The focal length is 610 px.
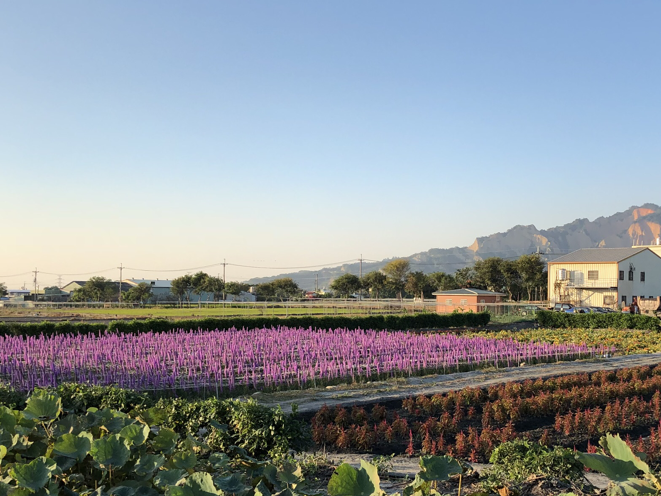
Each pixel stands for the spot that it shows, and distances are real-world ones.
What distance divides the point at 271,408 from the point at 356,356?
9.45 m

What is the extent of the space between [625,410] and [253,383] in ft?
26.4

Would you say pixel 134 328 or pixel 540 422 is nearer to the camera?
pixel 540 422

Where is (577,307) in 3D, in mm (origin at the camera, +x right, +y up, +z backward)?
(18104, -4420, -43271)

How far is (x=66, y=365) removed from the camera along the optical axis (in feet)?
48.6

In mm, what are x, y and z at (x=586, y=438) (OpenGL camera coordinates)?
(3900, -2919, -8902)

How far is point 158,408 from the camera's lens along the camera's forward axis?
7052 millimetres

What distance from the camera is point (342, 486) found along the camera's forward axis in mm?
3168

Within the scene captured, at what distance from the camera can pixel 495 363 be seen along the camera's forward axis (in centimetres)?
1791

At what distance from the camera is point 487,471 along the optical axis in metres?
5.97

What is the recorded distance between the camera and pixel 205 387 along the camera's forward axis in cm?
1358

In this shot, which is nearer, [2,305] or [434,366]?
[434,366]

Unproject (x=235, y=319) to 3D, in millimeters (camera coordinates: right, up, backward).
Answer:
(-4014, -3103, -26541)

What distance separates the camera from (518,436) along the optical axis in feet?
28.6

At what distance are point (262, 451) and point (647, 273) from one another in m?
59.4

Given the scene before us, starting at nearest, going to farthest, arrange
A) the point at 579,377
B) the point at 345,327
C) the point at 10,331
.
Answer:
the point at 579,377 < the point at 10,331 < the point at 345,327

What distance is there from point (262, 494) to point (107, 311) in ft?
159

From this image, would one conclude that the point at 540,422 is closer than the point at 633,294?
Yes

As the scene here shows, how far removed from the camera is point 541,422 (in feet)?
33.1

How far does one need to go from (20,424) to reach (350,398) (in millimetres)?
7574

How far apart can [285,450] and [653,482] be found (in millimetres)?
4607

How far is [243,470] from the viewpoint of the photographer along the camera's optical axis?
474 centimetres

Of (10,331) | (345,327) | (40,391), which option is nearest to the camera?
(40,391)
